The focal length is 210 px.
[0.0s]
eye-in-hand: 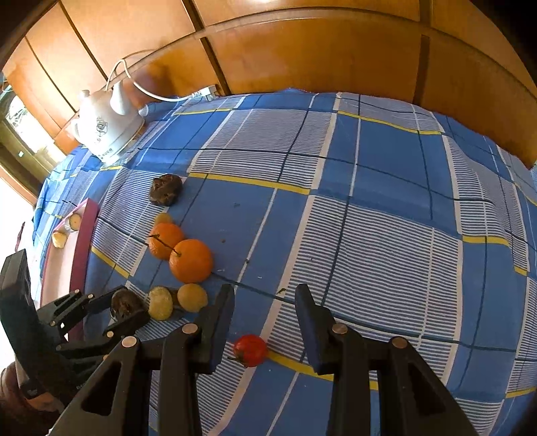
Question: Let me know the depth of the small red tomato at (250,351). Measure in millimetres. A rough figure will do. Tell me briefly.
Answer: 132 millimetres.

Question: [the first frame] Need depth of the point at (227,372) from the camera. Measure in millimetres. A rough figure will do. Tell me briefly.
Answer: I'd estimate 146 millimetres.

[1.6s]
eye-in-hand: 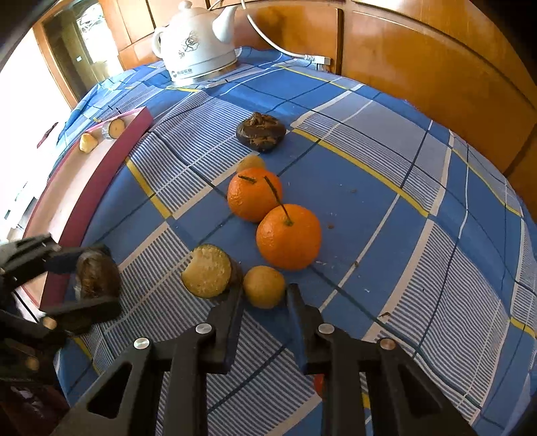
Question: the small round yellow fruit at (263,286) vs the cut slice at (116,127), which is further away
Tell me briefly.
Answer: My answer is the cut slice.

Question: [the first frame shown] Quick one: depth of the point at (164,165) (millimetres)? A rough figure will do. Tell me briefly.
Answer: Around 286 millimetres.

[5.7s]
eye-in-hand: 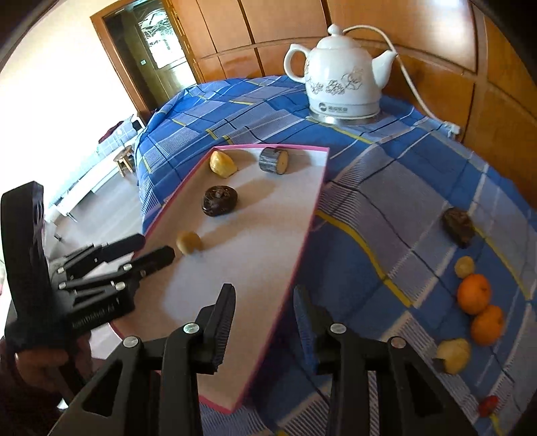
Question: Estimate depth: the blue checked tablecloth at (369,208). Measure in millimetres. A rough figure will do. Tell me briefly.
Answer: Maybe 197 millimetres.

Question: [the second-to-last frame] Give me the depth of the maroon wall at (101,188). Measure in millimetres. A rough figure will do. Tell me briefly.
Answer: Roughly 181 millimetres.

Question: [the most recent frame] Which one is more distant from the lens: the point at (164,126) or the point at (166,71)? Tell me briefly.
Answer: The point at (166,71) is the farther one.

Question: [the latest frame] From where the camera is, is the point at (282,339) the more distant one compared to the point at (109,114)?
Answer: No.

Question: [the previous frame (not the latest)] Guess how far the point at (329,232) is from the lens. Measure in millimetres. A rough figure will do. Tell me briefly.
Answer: About 150 millimetres.

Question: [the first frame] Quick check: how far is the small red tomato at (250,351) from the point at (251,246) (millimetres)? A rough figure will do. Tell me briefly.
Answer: approx 97 millimetres

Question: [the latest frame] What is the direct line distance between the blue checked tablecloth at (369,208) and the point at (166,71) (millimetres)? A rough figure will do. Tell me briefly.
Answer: Just about 4518 millimetres.

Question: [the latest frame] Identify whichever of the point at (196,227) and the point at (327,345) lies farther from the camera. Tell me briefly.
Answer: Probably the point at (196,227).

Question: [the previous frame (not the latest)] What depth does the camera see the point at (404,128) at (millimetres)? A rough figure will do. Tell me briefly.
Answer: The point at (404,128) sits about 199 millimetres away.

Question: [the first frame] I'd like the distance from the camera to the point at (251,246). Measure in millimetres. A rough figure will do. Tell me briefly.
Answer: 196 millimetres or so.

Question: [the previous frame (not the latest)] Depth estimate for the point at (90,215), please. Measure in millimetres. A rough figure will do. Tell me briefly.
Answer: Somewhere near 171 millimetres.

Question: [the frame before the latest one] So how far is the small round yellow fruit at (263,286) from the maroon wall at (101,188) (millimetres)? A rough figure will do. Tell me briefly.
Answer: Roughly 219 millimetres.

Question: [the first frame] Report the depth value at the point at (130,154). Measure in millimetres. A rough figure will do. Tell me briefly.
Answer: It's about 333 millimetres away.

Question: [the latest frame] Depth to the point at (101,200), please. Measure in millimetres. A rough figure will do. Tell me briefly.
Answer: Looks like 1646 millimetres.

